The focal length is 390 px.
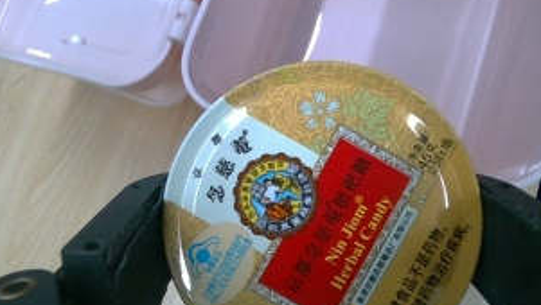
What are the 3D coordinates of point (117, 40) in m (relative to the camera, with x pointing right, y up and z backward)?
(-0.085, 0.063, -0.222)

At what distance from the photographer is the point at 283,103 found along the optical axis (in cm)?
8.1

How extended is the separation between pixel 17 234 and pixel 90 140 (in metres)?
0.093

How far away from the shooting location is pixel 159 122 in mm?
307

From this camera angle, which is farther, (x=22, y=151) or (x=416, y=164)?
(x=22, y=151)

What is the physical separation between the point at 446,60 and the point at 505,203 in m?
0.246

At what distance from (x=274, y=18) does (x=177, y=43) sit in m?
0.135

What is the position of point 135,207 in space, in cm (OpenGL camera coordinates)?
(-2.7, -1.1, -7.8)

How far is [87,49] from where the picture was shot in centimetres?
22.3

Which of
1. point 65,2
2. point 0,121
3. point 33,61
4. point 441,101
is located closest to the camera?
point 33,61

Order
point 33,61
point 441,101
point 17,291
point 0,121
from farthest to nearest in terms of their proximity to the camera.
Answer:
1. point 0,121
2. point 441,101
3. point 33,61
4. point 17,291

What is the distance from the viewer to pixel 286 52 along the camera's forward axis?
12.02 inches

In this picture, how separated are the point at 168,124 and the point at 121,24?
9.4 centimetres

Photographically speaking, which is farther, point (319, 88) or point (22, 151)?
point (22, 151)

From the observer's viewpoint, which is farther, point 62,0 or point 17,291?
point 62,0

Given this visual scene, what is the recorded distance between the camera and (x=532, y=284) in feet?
0.226

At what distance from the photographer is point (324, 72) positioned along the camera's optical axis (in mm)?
81

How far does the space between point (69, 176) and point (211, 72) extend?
0.182 meters

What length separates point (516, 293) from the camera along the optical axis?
73 millimetres

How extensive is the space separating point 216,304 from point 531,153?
14.5 cm

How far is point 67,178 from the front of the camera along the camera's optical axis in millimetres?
308

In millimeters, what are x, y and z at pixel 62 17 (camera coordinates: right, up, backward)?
(-124, 81, -237)

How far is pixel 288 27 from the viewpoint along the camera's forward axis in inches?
12.11
